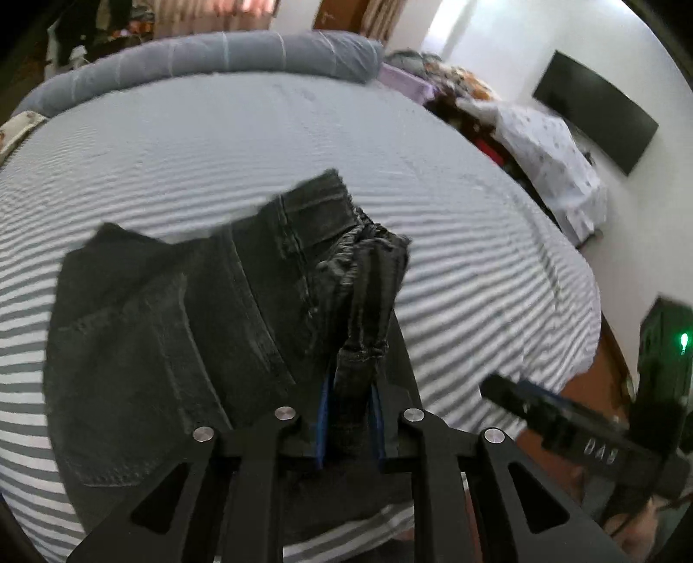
The point at <206, 346> has a depth from the camera of 0.134 m.
In this image, the depth of the point at <199, 418> is roughly 0.114 m.
distance from the point at <374, 324> to the point at <491, 104> is roughly 1.930 m
The Euclidean distance from the point at <206, 346> to the point at <270, 100> measures 0.546 m.
Checking the point at <254, 155> against the point at <270, 100>, the farther from the camera turns out to be the point at <270, 100>.
The point at <491, 104> sits 1.226 m from the camera.
The segment joining the point at <223, 382> and the point at <199, 418> has a length of 0.025 m.
